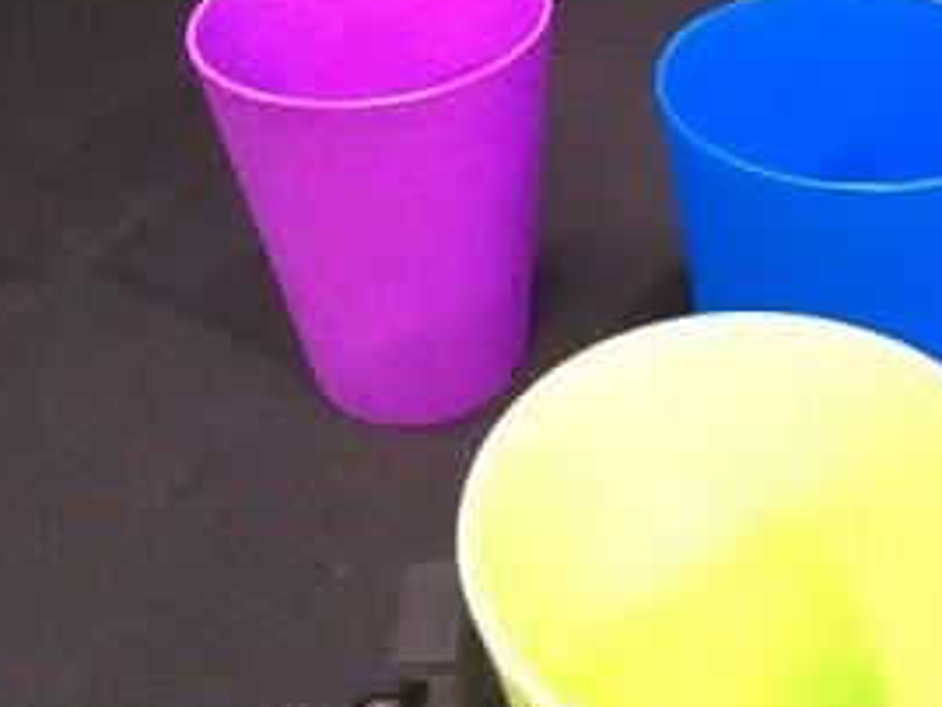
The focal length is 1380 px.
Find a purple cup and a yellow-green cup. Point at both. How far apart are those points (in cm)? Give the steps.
Purple cup: at (369, 64), depth ≈ 27.6 cm
Yellow-green cup: at (758, 544), depth ≈ 17.8 cm
Offset across the image ≈ 9.8 cm
Depth offset = 27.6 - 17.8 = 9.8 cm
Distance = √(offset across the image² + depth offset²) = √(9.8² + 9.8²) = 13.9 cm
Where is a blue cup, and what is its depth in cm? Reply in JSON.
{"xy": [859, 127], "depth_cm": 25.6}
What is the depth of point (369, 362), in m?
0.260
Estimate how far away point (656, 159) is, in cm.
34.8
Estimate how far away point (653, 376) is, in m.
0.168
